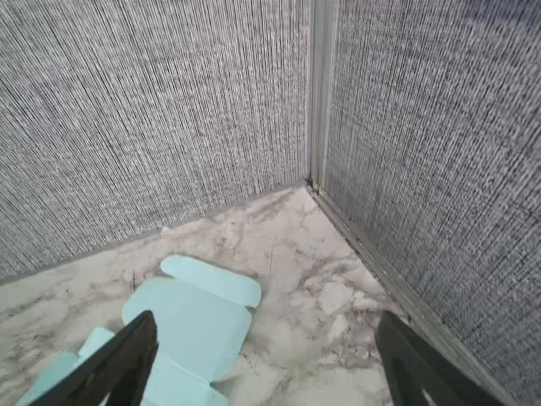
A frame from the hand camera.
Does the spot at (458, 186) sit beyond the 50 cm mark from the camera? No
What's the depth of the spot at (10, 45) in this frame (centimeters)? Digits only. 30
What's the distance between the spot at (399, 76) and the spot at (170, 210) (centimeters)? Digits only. 49
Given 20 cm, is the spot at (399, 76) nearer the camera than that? No
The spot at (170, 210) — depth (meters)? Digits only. 0.52
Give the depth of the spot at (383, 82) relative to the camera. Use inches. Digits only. 13
